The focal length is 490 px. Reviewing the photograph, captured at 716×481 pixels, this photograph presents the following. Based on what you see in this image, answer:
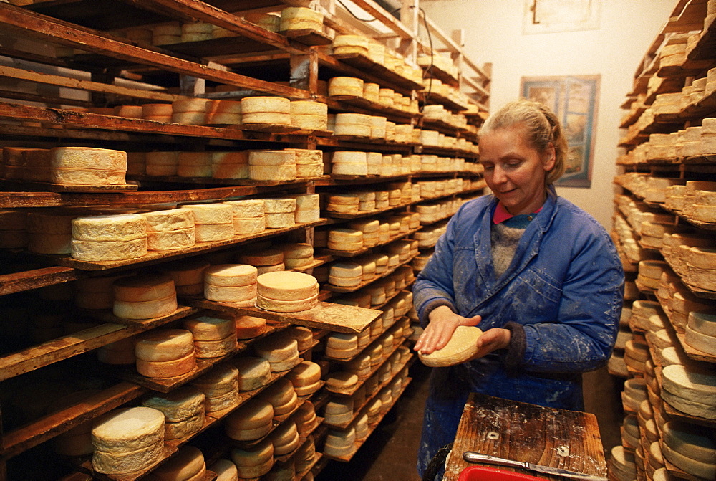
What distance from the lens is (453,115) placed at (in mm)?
6191

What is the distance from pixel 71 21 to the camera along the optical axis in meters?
2.98

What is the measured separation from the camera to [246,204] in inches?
94.9

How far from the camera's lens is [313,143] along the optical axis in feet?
10.3

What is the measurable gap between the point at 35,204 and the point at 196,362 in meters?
1.03

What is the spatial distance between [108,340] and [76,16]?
209 cm

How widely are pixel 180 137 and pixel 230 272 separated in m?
1.08

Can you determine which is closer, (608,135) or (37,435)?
(37,435)

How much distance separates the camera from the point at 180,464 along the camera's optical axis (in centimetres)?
225

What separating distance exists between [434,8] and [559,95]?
2.75m

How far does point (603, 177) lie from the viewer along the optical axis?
27.2 feet

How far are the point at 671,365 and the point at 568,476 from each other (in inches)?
82.0

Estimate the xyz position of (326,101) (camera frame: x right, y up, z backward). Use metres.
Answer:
(-0.22, 0.94, -3.31)

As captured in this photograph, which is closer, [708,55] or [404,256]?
[708,55]

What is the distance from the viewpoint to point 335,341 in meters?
3.67

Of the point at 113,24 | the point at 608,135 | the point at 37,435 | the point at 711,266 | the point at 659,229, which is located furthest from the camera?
the point at 608,135

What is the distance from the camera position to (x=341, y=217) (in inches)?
142

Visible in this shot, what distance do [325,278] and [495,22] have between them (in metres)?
6.84

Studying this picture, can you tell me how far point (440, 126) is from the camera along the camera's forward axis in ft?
19.5

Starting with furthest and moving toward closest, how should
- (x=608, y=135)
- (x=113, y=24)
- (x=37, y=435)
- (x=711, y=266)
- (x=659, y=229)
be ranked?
(x=608, y=135) → (x=659, y=229) → (x=113, y=24) → (x=711, y=266) → (x=37, y=435)

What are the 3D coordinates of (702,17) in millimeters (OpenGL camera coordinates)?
(2793, 1808, -3955)

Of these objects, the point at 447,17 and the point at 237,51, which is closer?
the point at 237,51

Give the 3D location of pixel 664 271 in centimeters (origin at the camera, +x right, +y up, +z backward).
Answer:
(261, -26, -415)
